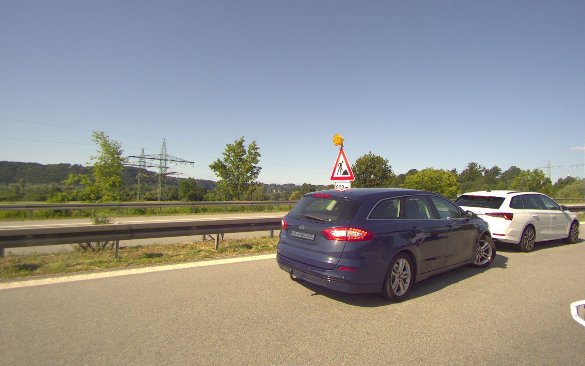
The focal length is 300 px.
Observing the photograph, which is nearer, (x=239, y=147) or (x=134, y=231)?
(x=134, y=231)

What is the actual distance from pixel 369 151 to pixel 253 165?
19.2 m

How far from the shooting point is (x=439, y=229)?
4.67 meters

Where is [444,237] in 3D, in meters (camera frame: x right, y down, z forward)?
(2.39, 0.80, 4.79)

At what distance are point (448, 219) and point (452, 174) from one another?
4335 cm

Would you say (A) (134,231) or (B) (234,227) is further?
(B) (234,227)

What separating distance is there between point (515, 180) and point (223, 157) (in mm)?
62519

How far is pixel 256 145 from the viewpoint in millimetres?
27955

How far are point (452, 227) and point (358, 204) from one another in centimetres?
223

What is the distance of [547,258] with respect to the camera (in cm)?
653

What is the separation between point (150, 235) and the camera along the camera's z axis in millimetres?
5859

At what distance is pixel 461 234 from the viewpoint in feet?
16.9

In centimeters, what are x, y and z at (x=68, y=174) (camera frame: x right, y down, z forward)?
(-1476, -71, 1955)

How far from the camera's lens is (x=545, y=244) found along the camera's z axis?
803 cm

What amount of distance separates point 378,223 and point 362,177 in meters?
38.5

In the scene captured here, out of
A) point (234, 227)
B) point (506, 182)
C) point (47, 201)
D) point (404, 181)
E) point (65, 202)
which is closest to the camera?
point (234, 227)

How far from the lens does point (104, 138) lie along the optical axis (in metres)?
20.7

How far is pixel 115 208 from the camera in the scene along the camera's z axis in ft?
67.5

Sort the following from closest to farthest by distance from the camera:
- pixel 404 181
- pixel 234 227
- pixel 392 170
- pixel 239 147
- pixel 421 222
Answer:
pixel 421 222, pixel 234 227, pixel 239 147, pixel 392 170, pixel 404 181

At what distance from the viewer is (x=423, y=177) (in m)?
44.2

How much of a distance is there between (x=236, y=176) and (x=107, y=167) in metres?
9.97

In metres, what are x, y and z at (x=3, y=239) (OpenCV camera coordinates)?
(-4.67, 0.84, 4.81)

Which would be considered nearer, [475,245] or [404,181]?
[475,245]
